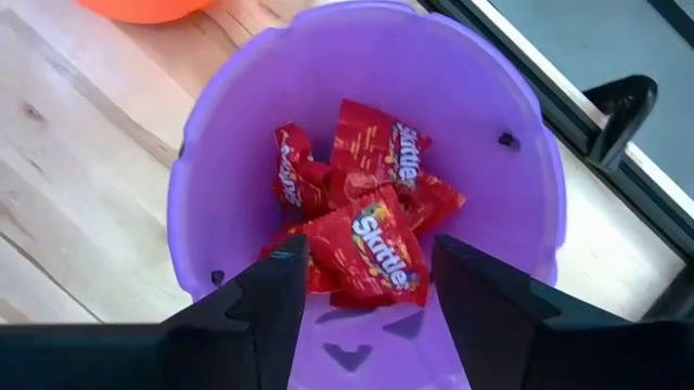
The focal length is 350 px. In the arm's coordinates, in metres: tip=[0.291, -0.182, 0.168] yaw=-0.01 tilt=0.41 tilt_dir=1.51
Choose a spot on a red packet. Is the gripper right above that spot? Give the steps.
Red packet: at (362, 242)
Where the gripper would land: (358, 231)
Offset right in the image: about 0.003 m
Offset up in the image: about -0.007 m
Image right, in the arm's axes = (cos(yaw), sin(yaw)) = (cos(-0.01), sin(-0.01)) = (1.000, -0.010)
Image up, in the arm's axes = (-sin(yaw), cos(yaw)) = (0.010, 1.000)
Move = offset right * image right + offset up * image up = 0.003 * (1.000, -0.010) + (-0.007) * (0.010, 1.000) = (0.003, -0.007) m
New position = tip + move = (0.291, -0.182) + (0.003, -0.007) = (0.294, -0.189) m
Distance to move = sqrt(0.003^2 + (-0.007)^2) = 0.008 m
Lined up (within 0.02 m)? 0.008 < 0.02, so yes
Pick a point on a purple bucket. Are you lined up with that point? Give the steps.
Purple bucket: at (372, 53)
Where the gripper would land: (358, 231)
Offset right in the image: about 0.004 m
Offset up in the image: about 0.093 m
Image right, in the arm's axes = (cos(yaw), sin(yaw)) = (cos(-0.01), sin(-0.01)) = (1.000, -0.010)
Image up, in the arm's axes = (-sin(yaw), cos(yaw)) = (0.010, 1.000)
Move = offset right * image right + offset up * image up = 0.004 * (1.000, -0.010) + 0.093 * (0.010, 1.000) = (0.005, 0.093) m
New position = tip + move = (0.291, -0.182) + (0.005, 0.093) = (0.296, -0.089) m
Distance to move = sqrt(0.005^2 + 0.093^2) = 0.093 m
Lined up (within 0.02 m)? 0.093 >= 0.02, so no
